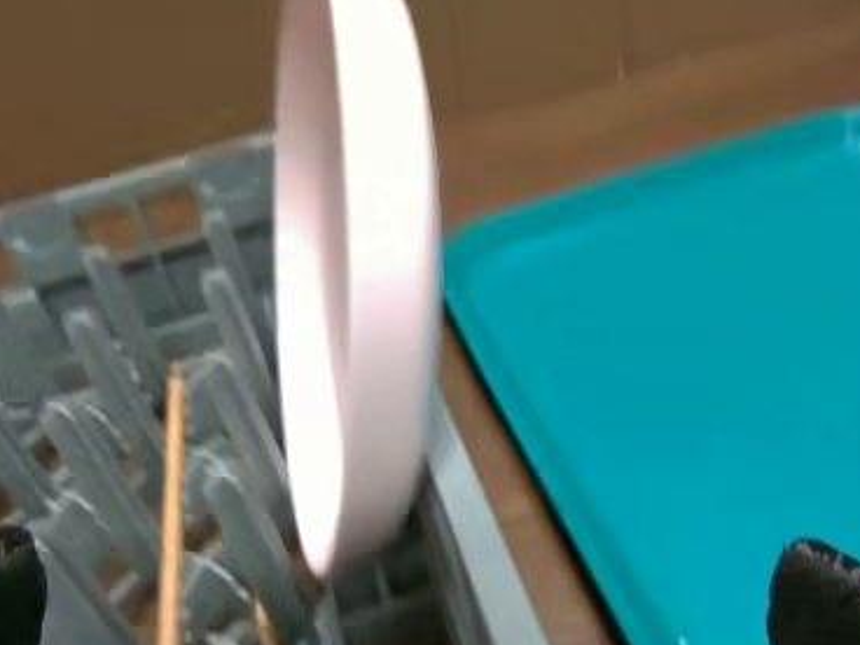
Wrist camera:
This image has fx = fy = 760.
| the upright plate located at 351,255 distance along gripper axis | 2.5 in. |
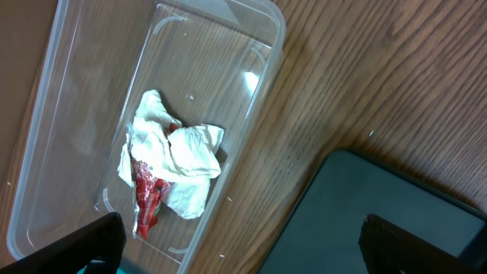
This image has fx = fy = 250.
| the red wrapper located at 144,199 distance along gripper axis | 6.0 in. |
